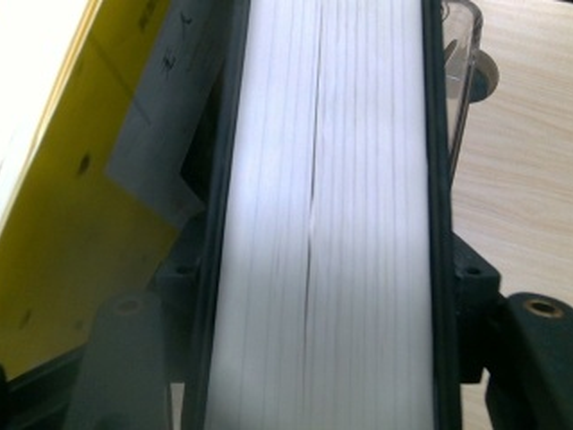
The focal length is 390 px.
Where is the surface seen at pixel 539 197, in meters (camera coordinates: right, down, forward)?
(0.179, -0.012, 0.279)

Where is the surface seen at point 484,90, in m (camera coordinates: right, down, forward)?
(0.150, -0.095, 0.298)

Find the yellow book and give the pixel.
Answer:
[67, 189]

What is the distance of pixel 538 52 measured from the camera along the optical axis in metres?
0.303

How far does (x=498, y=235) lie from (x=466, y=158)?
0.059m

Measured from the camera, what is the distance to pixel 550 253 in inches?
10.63

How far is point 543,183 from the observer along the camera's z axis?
0.281 meters

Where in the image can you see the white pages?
(326, 215)

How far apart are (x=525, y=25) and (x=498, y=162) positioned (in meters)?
0.117

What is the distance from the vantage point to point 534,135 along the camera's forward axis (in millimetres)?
289

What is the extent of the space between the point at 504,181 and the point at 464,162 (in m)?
0.030

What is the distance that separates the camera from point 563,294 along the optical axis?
0.264m

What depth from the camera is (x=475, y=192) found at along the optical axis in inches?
11.07

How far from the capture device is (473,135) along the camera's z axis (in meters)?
0.291

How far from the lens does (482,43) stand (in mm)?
305
